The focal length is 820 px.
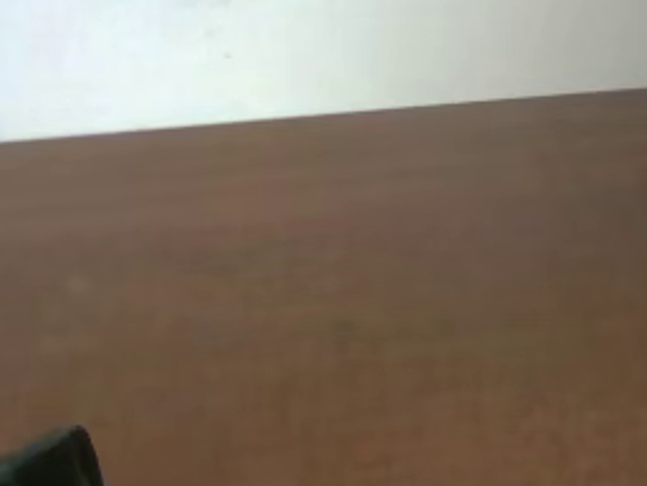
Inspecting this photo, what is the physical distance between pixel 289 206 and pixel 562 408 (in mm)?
234

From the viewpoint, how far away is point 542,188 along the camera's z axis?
0.497m

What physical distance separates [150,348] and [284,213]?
12.7 cm

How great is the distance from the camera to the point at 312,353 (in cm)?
39.7

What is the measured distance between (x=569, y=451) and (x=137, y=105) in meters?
0.427

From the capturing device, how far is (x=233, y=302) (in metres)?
0.440

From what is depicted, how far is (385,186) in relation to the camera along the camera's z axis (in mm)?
525

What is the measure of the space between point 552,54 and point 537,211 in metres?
0.180

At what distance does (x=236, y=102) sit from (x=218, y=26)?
0.189 feet

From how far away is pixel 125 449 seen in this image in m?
0.364

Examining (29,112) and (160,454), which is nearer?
(160,454)

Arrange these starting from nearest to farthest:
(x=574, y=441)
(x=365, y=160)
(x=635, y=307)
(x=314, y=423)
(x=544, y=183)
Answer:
1. (x=574, y=441)
2. (x=314, y=423)
3. (x=635, y=307)
4. (x=544, y=183)
5. (x=365, y=160)

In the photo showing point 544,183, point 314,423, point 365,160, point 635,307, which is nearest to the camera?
point 314,423

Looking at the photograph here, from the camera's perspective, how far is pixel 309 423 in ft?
1.175

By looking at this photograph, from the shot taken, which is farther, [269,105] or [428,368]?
[269,105]

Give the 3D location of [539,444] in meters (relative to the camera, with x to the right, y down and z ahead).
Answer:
(0.087, 0.081, 0.325)

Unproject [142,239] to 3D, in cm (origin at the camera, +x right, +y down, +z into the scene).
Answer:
(-9.9, -0.3, 50.5)

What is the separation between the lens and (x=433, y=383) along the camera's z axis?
364 millimetres

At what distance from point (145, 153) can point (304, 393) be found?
28.9 cm

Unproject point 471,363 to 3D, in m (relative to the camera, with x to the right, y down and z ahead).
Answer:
(0.067, 0.054, 0.372)

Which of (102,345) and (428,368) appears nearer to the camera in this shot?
(428,368)

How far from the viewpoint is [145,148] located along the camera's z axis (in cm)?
61.5

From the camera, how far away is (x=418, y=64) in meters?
0.605
